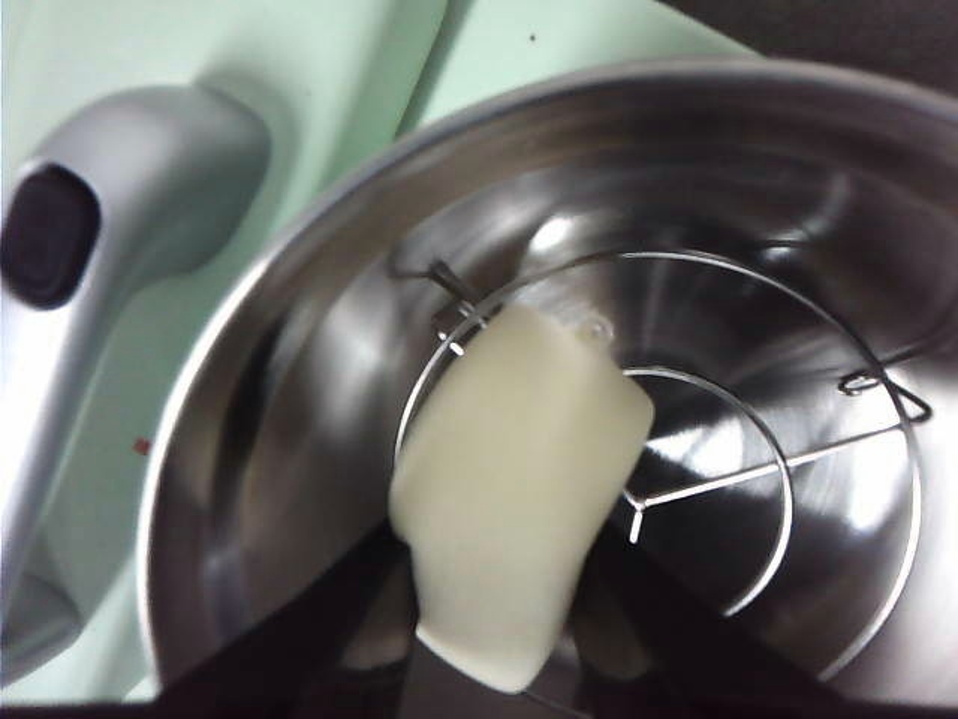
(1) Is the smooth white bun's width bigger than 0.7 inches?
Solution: Yes
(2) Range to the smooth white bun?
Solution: 3.8 inches
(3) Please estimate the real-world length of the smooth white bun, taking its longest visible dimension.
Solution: 2.1 inches
